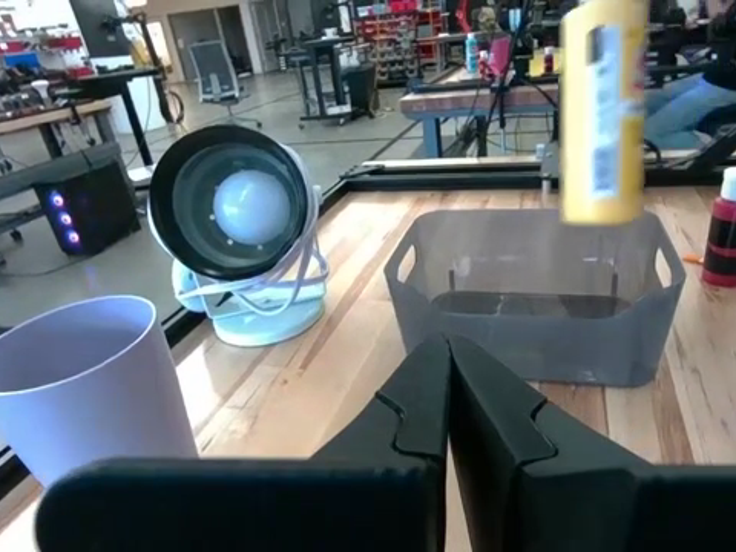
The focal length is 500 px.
Point <592, 164> or point <650, 250>, farther from camera? point <650, 250>
Point <62, 98> or point <689, 230>, farther from camera? point <62, 98>
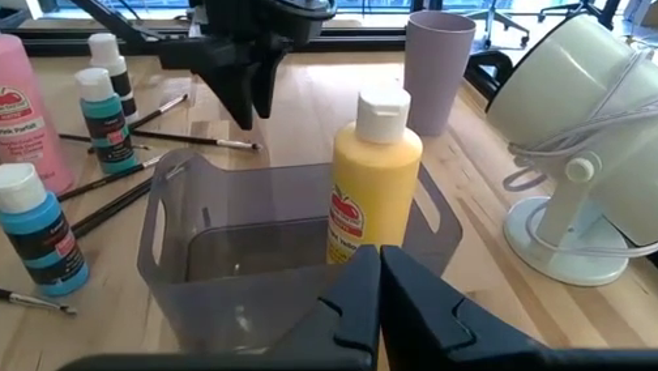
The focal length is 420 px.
Point <146, 93> or point <517, 28>, farther from camera? point <517, 28>
Point <334, 65> or point <567, 217>, farther from camera? point <334, 65>
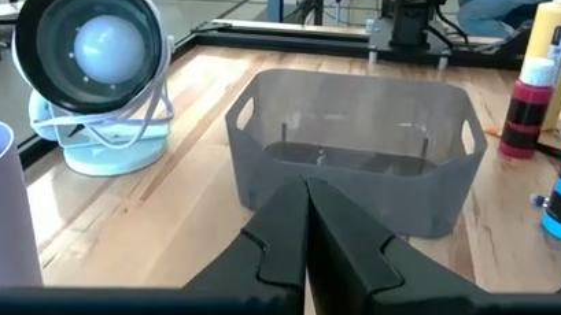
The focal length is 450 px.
Point <510, 182> or point <325, 304>, farther from camera? point <510, 182>
Point <122, 207> or point <332, 162>, farther from camera? point <332, 162>
